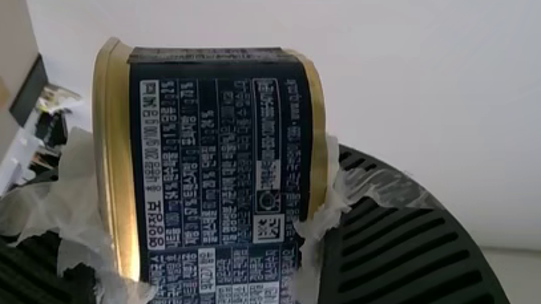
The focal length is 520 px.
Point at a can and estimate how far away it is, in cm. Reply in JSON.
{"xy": [210, 138], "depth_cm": 10.0}
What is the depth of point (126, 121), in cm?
9.7
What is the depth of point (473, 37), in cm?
74.3
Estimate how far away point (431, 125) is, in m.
1.00
